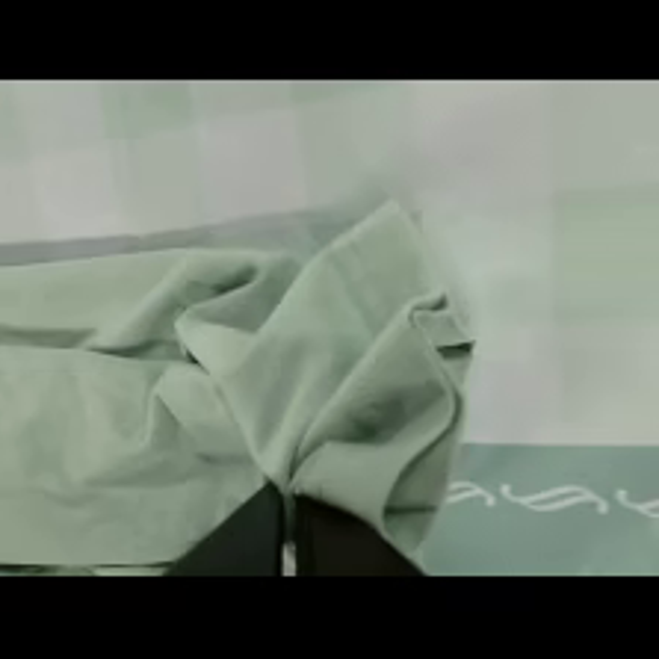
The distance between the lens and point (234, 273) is 10.0 in.
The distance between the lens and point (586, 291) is 8.7 in.
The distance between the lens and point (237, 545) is 5.5 in.
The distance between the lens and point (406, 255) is 9.2 in.
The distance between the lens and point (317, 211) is 9.6 in.
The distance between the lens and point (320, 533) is 5.9 in.
